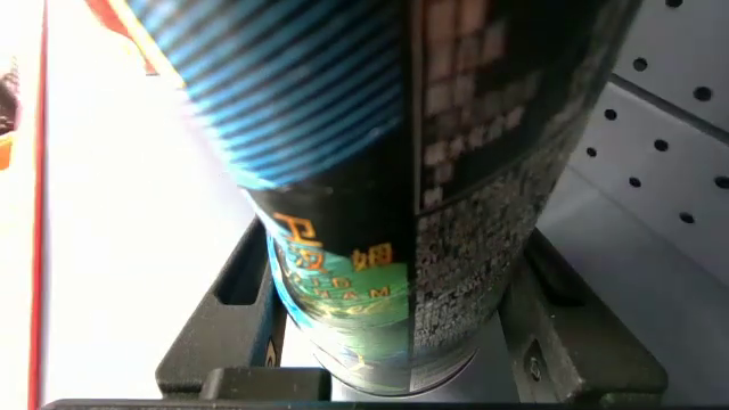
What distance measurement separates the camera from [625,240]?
176mm

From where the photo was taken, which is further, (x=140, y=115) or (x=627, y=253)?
(x=140, y=115)

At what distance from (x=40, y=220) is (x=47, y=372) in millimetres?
103

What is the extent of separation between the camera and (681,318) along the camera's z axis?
0.158 meters

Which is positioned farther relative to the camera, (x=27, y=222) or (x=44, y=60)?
(x=44, y=60)

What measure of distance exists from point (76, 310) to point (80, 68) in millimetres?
247

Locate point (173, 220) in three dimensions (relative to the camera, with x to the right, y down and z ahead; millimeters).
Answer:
(-110, 10, 215)

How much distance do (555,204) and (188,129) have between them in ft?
0.778

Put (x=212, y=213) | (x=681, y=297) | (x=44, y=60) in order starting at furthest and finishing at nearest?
(x=44, y=60)
(x=212, y=213)
(x=681, y=297)

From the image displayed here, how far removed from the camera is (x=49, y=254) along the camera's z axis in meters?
0.214

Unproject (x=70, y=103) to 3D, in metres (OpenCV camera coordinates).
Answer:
(-0.239, -0.080, 0.300)

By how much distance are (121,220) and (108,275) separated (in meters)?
0.036

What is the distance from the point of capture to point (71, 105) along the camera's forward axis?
0.299 meters

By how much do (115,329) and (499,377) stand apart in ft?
0.593

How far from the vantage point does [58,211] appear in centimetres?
23.2

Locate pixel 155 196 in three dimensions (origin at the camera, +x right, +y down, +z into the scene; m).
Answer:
(-0.128, -0.004, 0.227)

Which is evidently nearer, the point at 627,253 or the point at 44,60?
the point at 627,253

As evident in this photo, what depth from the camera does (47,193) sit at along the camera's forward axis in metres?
0.243

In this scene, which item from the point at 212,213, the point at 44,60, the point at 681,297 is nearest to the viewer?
the point at 681,297

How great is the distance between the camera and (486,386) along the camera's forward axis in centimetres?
15.5

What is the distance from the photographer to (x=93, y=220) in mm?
224

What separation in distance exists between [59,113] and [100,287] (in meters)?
0.182

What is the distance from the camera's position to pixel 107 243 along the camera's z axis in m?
0.212
